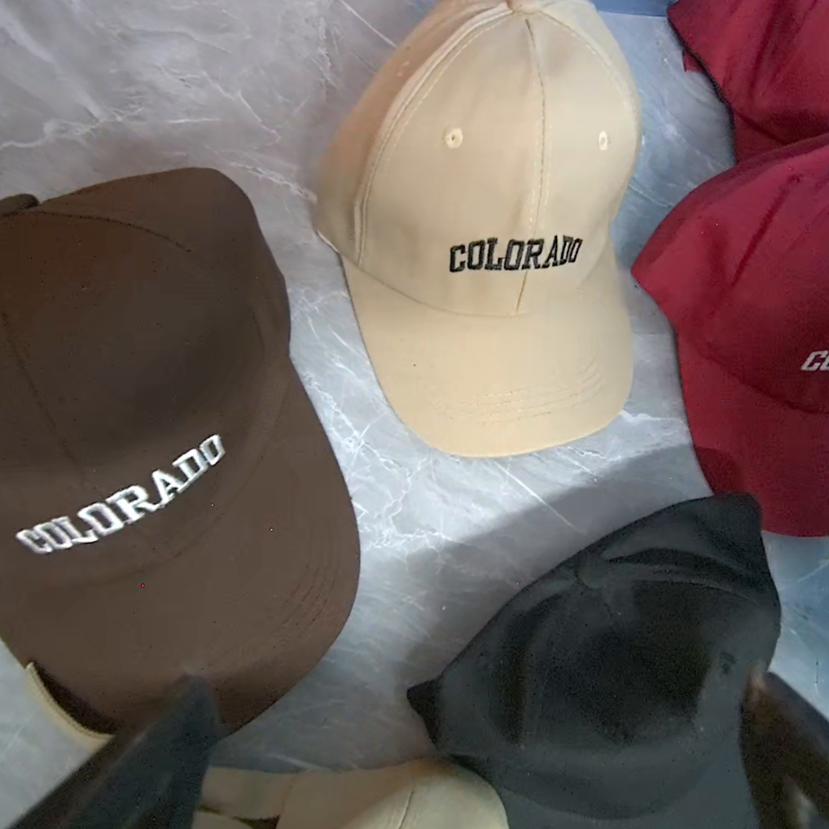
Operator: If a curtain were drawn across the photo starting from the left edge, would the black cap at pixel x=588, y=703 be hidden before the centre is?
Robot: no
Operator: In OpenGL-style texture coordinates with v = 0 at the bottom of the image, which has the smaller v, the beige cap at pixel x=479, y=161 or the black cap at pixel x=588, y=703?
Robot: the black cap
